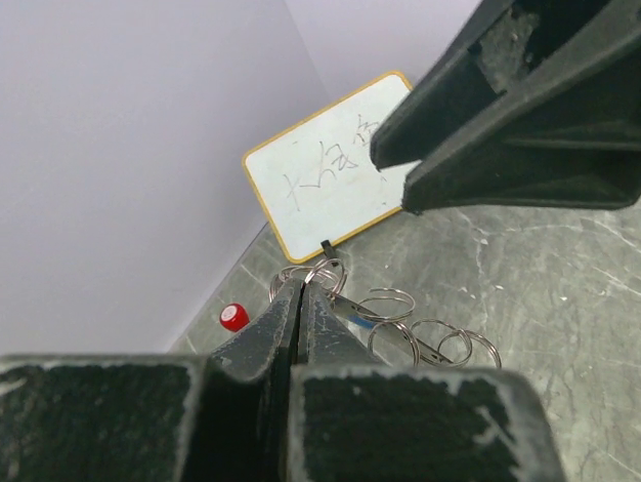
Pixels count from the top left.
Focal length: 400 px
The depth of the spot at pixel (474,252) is 520 millimetres.
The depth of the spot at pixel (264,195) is 645 millimetres.
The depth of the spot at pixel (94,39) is 512 millimetres.
